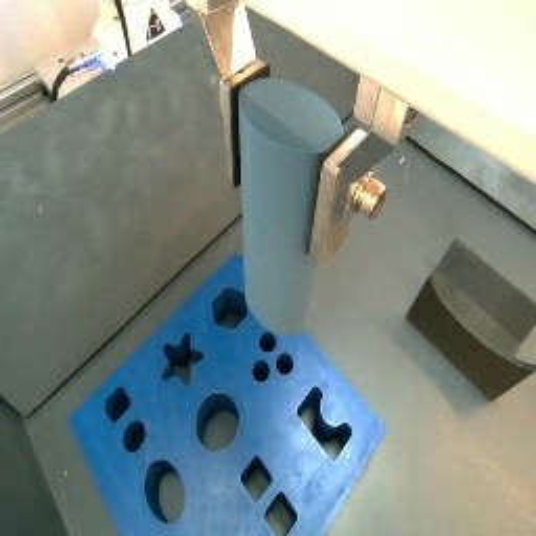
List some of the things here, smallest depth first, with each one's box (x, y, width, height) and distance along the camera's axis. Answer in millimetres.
- blue shape sorting board: [71, 255, 312, 281], 377 mm
- dark gray curved block: [408, 241, 128, 159], 394 mm

